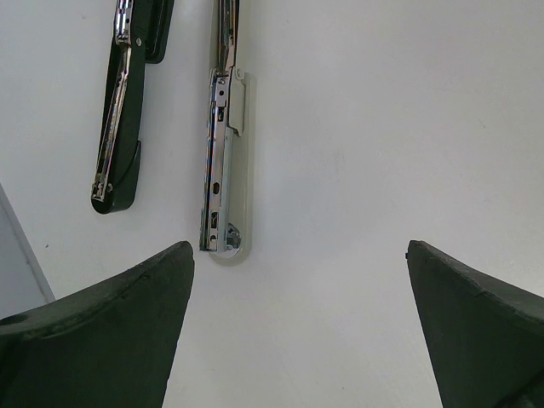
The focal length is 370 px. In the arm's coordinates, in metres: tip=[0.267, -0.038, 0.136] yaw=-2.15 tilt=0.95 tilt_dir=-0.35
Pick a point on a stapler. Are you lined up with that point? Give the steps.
Stapler: at (226, 226)
Where the gripper would land if it went straight down: (354, 236)
Offset right in the image ≈ -0.093 m
Offset up in the image ≈ 0.007 m
Image right, in the arm's axes = (cos(yaw), sin(yaw)) = (cos(-2.15), sin(-2.15)) = (-0.547, -0.837)
Image up, in the arm's axes = (-sin(yaw), cos(yaw)) = (0.837, -0.547)
Move = offset right × image right + offset up × image up = -0.093 × (-0.547, -0.837) + 0.007 × (0.837, -0.547) = (0.057, 0.074) m
Goal = tip + move = (0.267, -0.038) + (0.057, 0.074) = (0.324, 0.036) m
Length of the move = √(0.057² + 0.074²) = 0.093 m
Lined up (within 0.02 m)? 0.093 ≥ 0.02, so no
